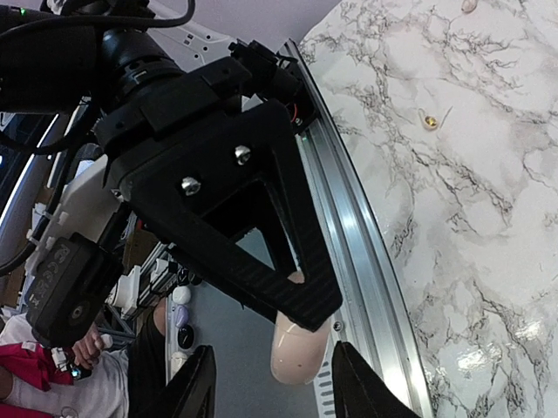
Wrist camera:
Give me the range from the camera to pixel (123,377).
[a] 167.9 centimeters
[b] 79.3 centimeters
[b] 79.3 centimeters
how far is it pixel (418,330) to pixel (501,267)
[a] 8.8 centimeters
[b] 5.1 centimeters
[a] 8.8 centimeters
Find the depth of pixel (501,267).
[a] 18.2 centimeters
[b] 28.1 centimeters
[a] 18.2 centimeters
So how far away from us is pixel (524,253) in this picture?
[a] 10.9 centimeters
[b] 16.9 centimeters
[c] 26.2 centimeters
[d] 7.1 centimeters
[b] 16.9 centimeters
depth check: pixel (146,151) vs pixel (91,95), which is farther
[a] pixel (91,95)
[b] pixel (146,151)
[a] pixel (91,95)
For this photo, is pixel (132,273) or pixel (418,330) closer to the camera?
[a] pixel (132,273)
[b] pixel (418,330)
[b] pixel (418,330)
